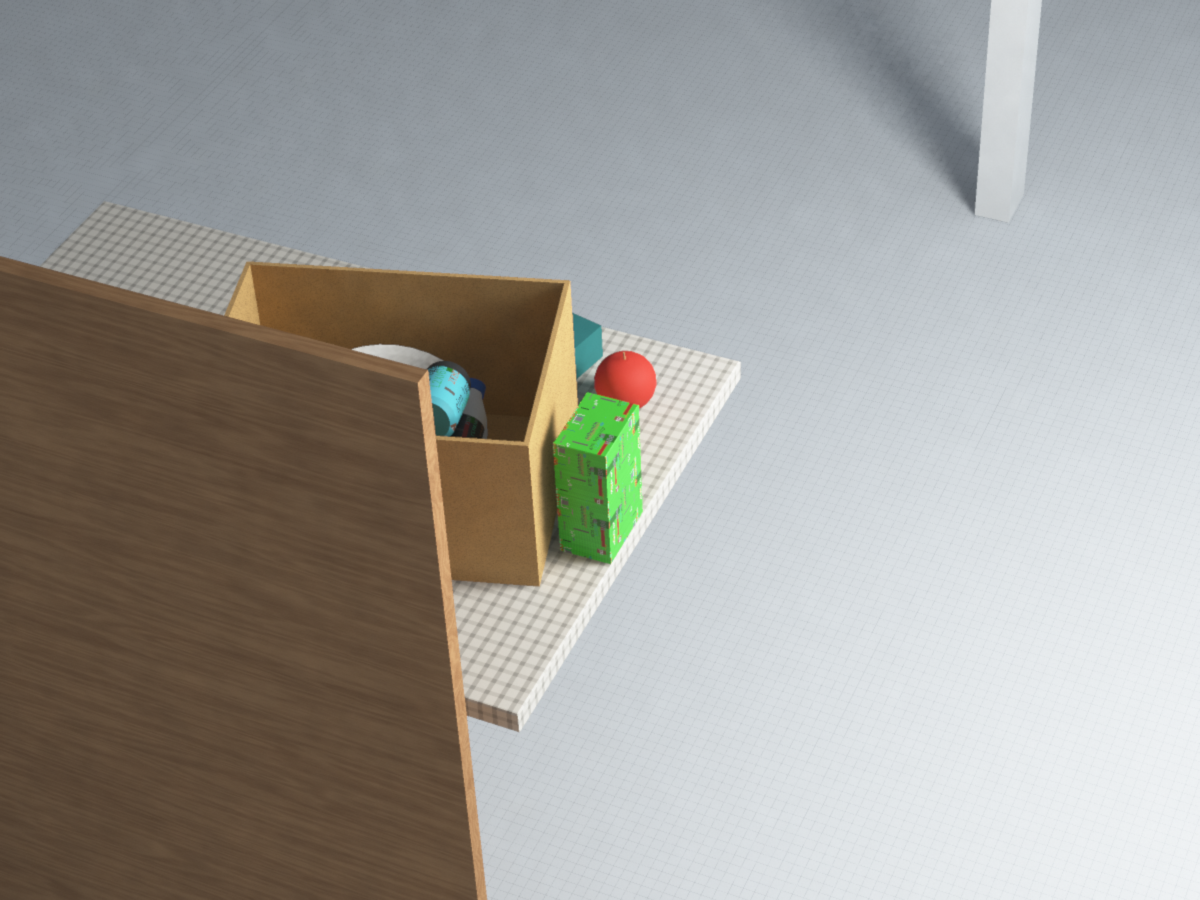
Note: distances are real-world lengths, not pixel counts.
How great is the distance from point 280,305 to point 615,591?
98.0 cm

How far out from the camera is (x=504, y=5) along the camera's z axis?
16.746 ft

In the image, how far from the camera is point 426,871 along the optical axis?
270.8cm

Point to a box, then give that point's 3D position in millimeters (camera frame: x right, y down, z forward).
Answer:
[598, 477], at (-2, 31, 2785)

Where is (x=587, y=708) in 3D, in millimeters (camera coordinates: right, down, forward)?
(-19, 383, 3620)

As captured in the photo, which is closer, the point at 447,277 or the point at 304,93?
the point at 447,277

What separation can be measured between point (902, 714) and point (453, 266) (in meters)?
1.325

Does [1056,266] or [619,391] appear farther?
[1056,266]

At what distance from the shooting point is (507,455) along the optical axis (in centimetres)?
271.7

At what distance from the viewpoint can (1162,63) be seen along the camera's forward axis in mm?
4844

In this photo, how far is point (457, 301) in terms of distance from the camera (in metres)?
2.963

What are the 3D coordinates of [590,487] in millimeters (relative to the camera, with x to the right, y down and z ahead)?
(-11, 43, 2801)

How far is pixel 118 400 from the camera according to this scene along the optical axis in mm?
2404

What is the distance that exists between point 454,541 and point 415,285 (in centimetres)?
33.8

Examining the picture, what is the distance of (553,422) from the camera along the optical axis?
2.869m

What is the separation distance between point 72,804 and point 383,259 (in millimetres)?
1724

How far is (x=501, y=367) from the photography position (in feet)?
9.920

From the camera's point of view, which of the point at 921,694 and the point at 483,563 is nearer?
the point at 483,563
